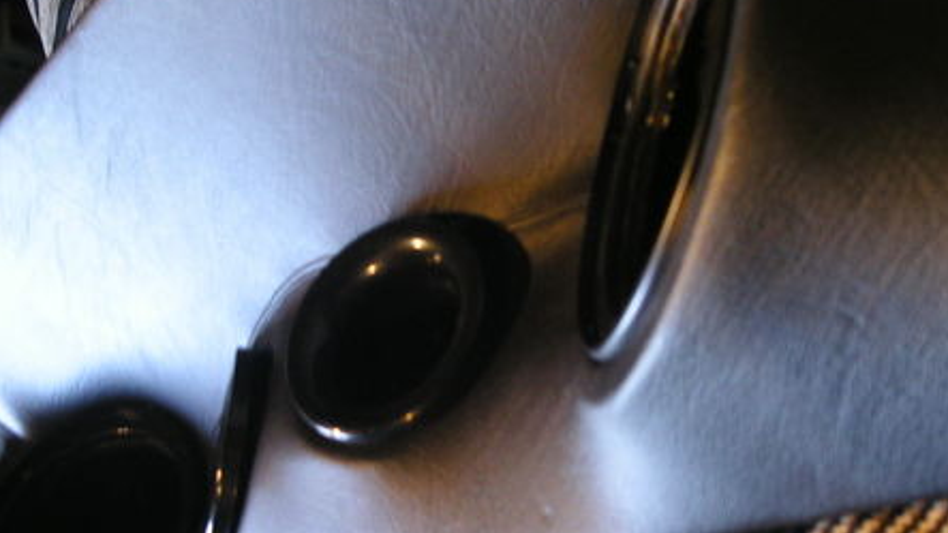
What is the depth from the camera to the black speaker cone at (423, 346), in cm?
55.0
